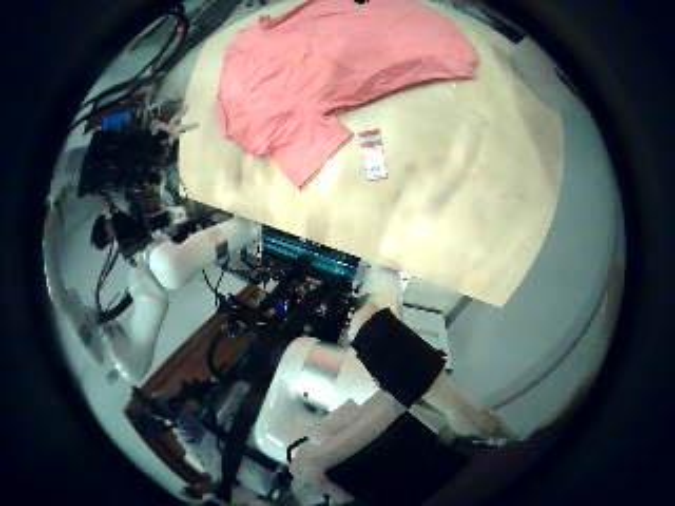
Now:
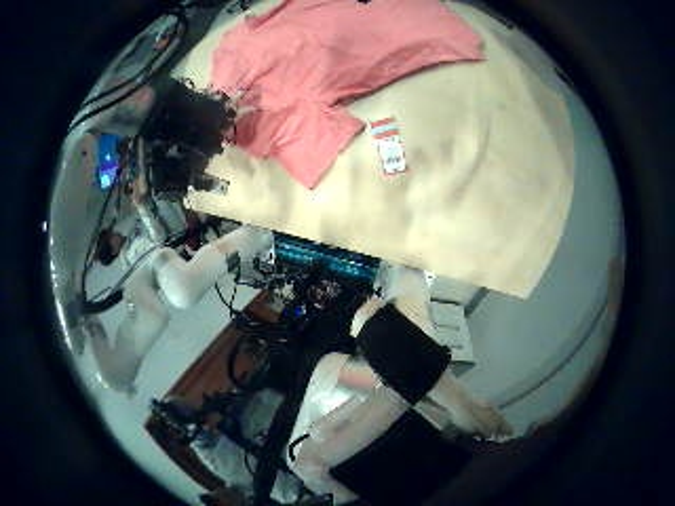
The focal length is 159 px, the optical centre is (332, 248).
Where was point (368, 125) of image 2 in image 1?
[355, 135]
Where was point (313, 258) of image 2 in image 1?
[298, 254]
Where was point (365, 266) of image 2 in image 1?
[347, 265]
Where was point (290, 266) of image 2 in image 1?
[275, 260]
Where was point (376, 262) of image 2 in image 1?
[356, 262]
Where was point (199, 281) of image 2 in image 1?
[187, 264]
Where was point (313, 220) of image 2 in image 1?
[299, 217]
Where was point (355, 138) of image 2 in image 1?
[343, 145]
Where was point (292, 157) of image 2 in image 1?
[285, 158]
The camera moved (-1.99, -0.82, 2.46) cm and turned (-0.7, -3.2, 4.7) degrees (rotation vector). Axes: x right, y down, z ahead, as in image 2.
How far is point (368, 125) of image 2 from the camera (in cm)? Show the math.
Same point in image 1: (355, 135)
Lens distortion: too large to triangulate
Depth ≈ 21.8 cm
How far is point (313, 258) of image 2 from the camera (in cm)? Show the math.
Same point in image 1: (298, 254)
Lens distortion: small
Without the rotation = (298, 254) rotated by (0.7, 3.2, -4.7) degrees = (308, 254)
Shift in x = 308 - 313 = -5 px, too small to triangulate
Depth ≈ 46.4 cm
